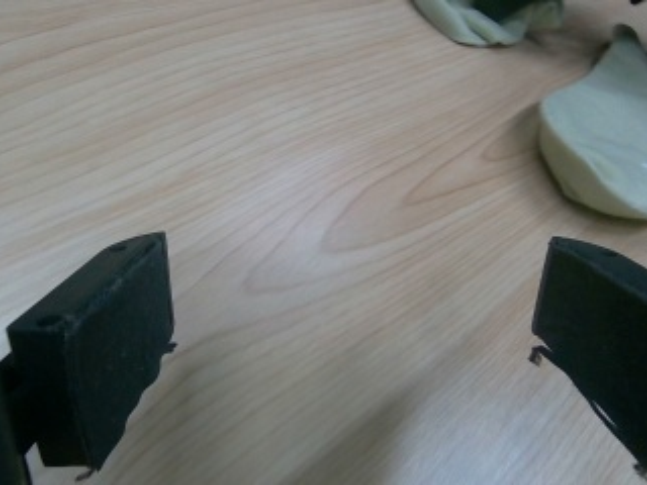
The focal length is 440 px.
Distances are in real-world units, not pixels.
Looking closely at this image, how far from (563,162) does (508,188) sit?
0.076ft

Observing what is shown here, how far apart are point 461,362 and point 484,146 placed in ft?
0.331

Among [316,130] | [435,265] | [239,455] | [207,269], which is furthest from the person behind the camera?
[316,130]

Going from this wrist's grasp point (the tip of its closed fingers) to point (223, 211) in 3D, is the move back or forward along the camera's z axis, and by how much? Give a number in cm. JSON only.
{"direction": "forward", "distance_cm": 2.2}

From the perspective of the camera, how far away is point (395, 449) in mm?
108

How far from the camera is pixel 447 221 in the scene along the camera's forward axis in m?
0.157

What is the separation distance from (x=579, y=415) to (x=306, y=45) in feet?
0.573

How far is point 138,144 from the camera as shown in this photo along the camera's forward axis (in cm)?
14.1

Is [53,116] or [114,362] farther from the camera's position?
[53,116]

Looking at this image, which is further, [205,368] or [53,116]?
[53,116]

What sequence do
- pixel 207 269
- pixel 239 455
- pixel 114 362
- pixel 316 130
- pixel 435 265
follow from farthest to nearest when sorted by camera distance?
1. pixel 316 130
2. pixel 435 265
3. pixel 207 269
4. pixel 239 455
5. pixel 114 362

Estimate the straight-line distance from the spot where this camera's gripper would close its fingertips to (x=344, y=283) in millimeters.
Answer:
19

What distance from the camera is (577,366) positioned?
0.279 ft

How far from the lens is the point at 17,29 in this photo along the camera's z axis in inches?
6.15

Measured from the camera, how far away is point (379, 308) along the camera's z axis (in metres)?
0.130

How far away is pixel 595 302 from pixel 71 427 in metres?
0.087

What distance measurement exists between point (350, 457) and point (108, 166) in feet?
0.355

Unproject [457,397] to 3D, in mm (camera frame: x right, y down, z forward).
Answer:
(37, 42, 120)

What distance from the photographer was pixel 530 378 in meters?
0.129

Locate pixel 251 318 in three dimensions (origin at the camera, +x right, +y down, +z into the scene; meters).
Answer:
(-0.019, 0.020, 0.118)

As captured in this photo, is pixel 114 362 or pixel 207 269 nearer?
pixel 114 362

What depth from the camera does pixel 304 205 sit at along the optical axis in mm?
144

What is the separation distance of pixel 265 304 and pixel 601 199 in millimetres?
136

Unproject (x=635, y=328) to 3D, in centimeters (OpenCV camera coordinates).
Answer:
(5.0, 1.4, 7.1)

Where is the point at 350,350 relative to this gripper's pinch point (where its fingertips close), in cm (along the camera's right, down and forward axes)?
(0.0, 2.3, 0.7)

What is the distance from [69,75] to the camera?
0.150 m

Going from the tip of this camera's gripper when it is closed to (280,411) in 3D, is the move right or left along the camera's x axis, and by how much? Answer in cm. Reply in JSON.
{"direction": "left", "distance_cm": 1.8}
